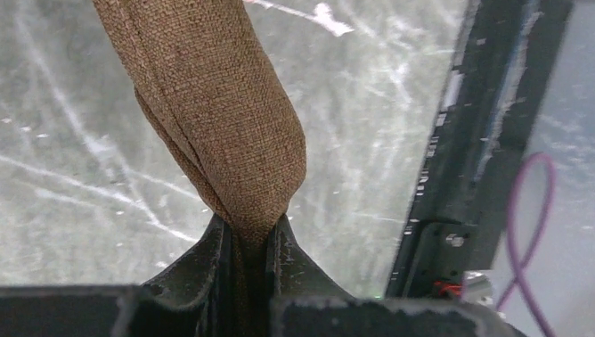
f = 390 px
1. How far is the surface at <494, 219> from me, looking through this camera in mm? No need to be exact.
Around 401mm.
2. the depth at the surface at <57, 81> in mm? No need to be exact.
Around 217mm.
3. Find the depth of the surface at <355, 49>. (Unit: mm) No need to be exact.
Around 294mm.
4. Which one is deeper in the image, the surface at <191, 45> or the surface at <12, 138>?
The surface at <12, 138>.
5. Depth to the surface at <544, 242>, please. (Unit: mm) No need to be exact.
Around 449mm.
6. In this picture, how far from the camera is the surface at <119, 260> in mm? No need to be exact.
Around 259mm.
7. How far apart are the surface at <355, 49> and the surface at <12, 138> in real space, point to point in mm? No need to be exact.
Around 237mm.
